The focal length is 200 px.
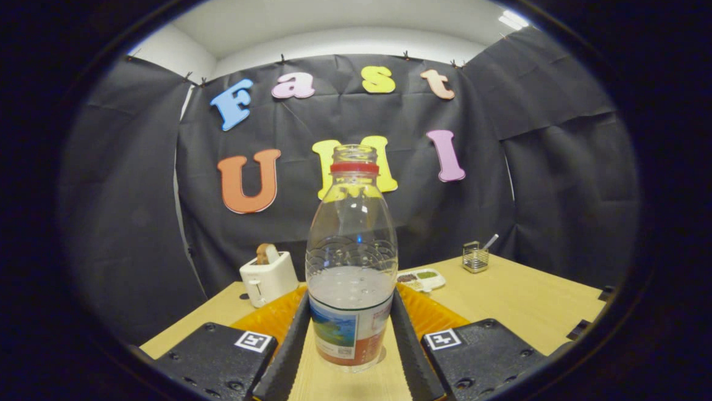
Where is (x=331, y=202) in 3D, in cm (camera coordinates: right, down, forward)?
(-1.3, 0.1, 11.0)

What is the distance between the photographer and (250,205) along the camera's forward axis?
0.751m

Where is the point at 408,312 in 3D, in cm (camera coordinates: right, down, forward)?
(3.1, 7.2, 9.4)

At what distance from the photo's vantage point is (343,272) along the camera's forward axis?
0.322ft

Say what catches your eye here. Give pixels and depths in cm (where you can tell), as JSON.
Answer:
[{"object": "table", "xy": [519, 300]}, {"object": "orange ribbed mat", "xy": [425, 309], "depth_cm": 9.4}, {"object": "wire holder", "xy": [475, 257]}, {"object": "white toaster", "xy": [268, 278], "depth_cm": 45.5}, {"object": "bottle", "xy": [351, 270], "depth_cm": 9.8}]

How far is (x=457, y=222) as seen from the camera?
870 millimetres

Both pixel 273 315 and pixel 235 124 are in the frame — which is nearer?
pixel 273 315

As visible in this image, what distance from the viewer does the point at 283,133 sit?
82.6cm

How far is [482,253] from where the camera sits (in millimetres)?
597

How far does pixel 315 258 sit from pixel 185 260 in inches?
38.05

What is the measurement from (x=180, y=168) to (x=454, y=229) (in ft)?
4.533

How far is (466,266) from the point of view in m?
0.618

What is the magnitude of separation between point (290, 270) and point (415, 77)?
1.327m

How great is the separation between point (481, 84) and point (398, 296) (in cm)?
153.3

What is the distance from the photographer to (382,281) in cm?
10.1

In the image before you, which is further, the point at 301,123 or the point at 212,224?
the point at 301,123

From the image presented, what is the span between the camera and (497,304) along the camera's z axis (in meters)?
0.351

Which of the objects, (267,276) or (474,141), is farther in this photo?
(474,141)
